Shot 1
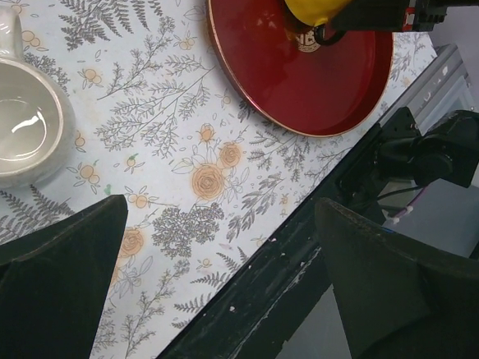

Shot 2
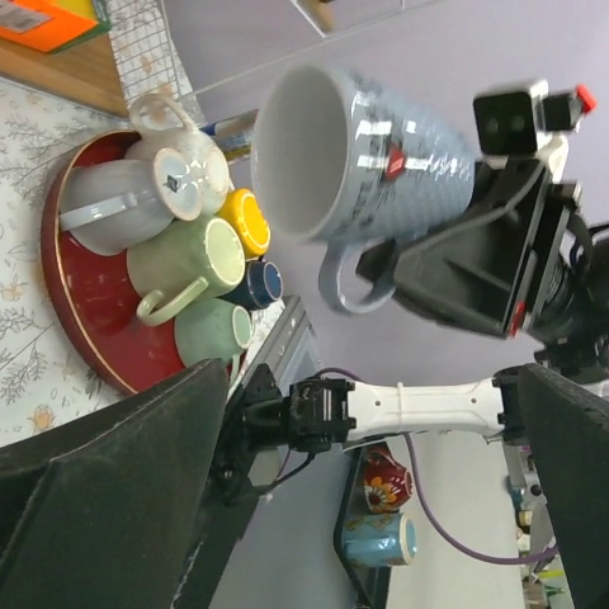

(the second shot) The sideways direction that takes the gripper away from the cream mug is right.
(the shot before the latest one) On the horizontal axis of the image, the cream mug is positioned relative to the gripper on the left.
